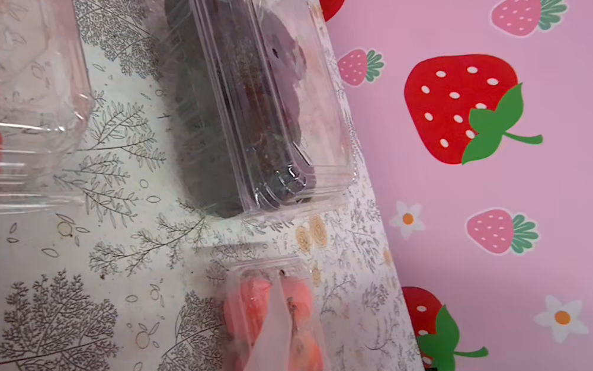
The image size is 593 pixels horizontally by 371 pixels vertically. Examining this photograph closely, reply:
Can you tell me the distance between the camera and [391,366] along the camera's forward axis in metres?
0.504

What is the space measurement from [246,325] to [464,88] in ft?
1.813

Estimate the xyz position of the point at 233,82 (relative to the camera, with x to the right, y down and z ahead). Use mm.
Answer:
(-42, -63, 258)

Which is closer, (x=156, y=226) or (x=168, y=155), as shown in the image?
(x=156, y=226)

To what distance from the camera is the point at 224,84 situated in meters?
0.257

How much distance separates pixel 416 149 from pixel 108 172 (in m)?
0.555

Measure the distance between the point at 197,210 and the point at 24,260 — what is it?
0.393 feet

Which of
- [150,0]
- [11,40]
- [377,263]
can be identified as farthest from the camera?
[377,263]

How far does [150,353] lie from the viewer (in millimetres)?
218

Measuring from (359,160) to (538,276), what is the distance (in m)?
0.301

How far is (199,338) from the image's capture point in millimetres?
250

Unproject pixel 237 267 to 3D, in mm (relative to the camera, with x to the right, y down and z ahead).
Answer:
(-46, 59, 301)

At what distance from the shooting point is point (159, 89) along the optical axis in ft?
0.937

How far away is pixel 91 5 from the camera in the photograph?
256mm

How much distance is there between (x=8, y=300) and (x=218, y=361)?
0.432ft

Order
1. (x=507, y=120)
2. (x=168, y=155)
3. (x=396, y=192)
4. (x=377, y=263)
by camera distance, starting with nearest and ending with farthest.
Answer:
(x=168, y=155) < (x=377, y=263) < (x=507, y=120) < (x=396, y=192)

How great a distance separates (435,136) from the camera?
0.672m

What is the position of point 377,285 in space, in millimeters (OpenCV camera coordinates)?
(108, 127, 542)

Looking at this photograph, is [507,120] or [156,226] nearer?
[156,226]

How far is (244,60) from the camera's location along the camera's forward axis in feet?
0.853

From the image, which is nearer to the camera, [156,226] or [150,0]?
[156,226]

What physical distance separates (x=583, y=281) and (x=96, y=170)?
2.041 feet

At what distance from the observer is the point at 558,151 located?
22.99 inches
